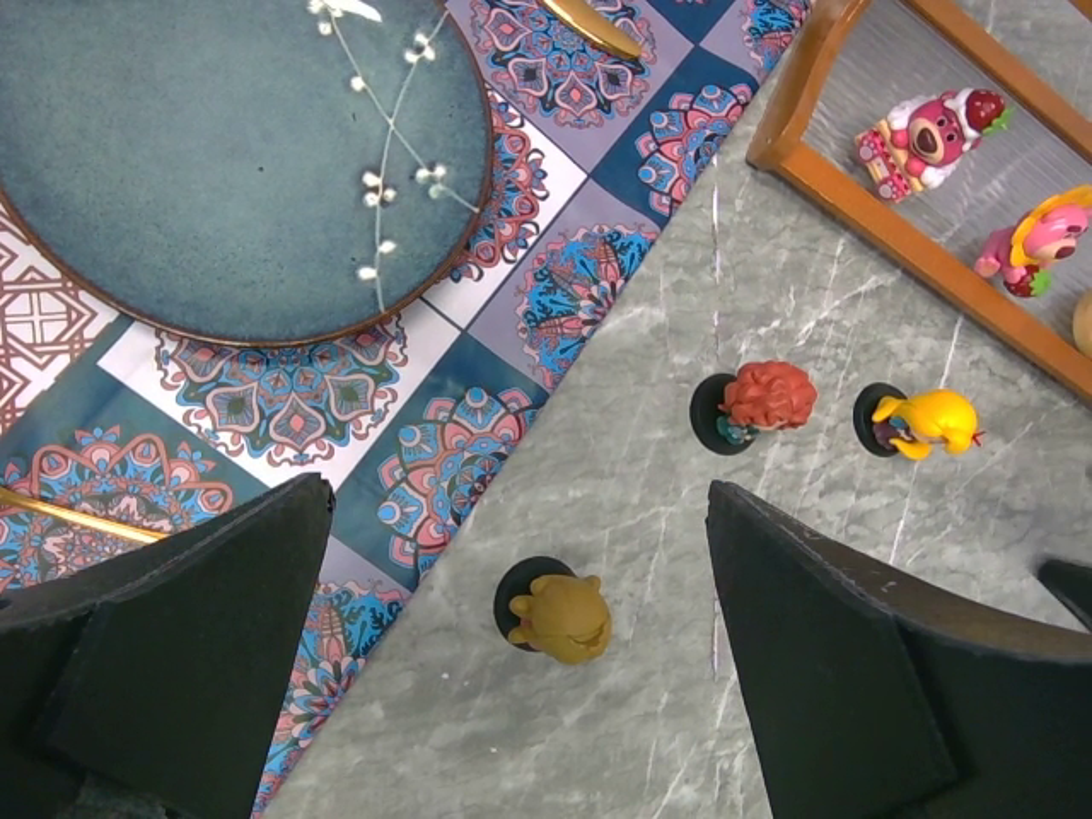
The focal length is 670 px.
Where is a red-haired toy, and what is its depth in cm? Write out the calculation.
Position in the image: (768, 396)
Opposite edges: (692, 428), (809, 379)
Apparent size = √((809 − 692)² + (428 − 379)²) = 127 px
Real size ≈ 6.8 cm
Depth = focal length × real size / apparent size = 670 × 6.8 / 127 = 35.9 cm
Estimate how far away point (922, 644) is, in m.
0.065
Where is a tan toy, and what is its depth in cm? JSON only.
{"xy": [551, 613], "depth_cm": 29.2}
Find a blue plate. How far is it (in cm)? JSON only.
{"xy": [198, 145], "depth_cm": 29.9}
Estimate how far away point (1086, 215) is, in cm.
38.9
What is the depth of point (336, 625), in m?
0.303
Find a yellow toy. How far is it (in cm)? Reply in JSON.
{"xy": [896, 425], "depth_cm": 39.1}
